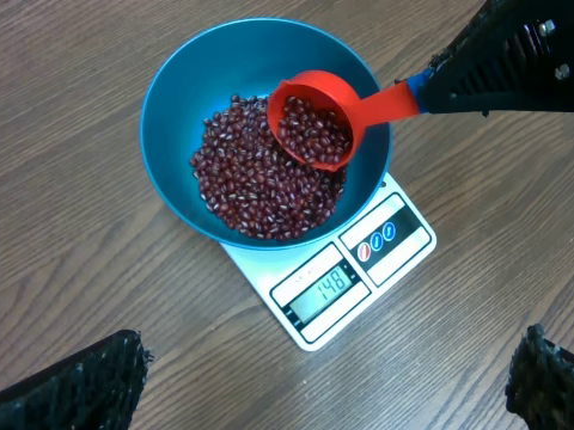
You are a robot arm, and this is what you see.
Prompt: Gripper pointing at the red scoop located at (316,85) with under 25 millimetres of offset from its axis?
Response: Nope

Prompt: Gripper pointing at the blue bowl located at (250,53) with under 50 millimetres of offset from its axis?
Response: Nope

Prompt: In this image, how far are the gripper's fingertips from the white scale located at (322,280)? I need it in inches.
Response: ~9.0 inches

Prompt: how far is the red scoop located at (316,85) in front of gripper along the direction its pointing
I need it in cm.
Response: ~16.6 centimetres

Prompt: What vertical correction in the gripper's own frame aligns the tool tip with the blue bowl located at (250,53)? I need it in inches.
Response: Up: 2.1 inches

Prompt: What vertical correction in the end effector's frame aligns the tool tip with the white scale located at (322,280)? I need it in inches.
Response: Down: 4.6 inches

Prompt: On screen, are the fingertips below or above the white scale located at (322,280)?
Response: Below

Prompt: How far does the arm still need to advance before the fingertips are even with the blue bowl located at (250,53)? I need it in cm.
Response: ~25.2 centimetres

